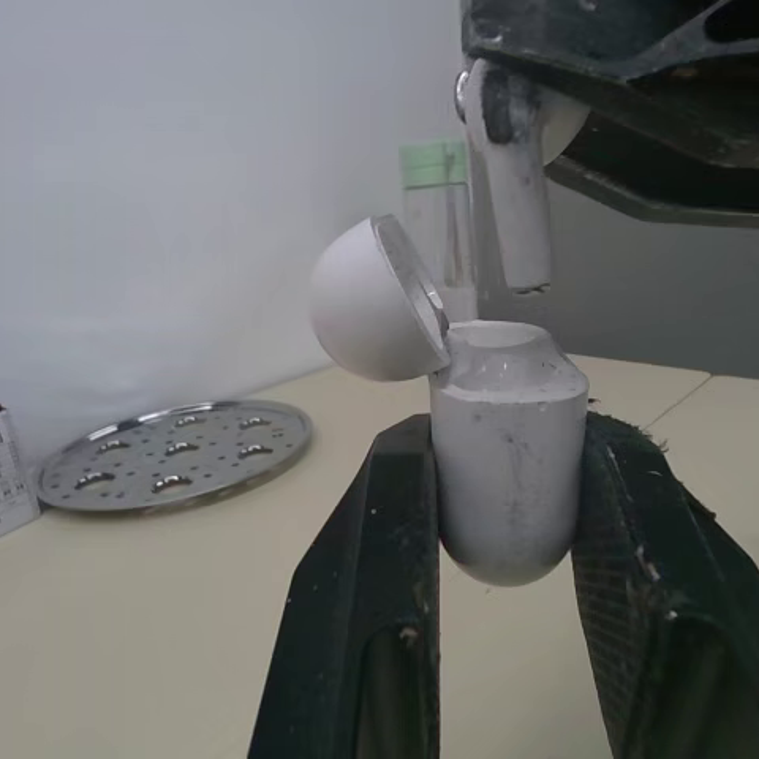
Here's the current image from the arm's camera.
width of the lid at (380, 323)? (in cm) Digits only.
1.7
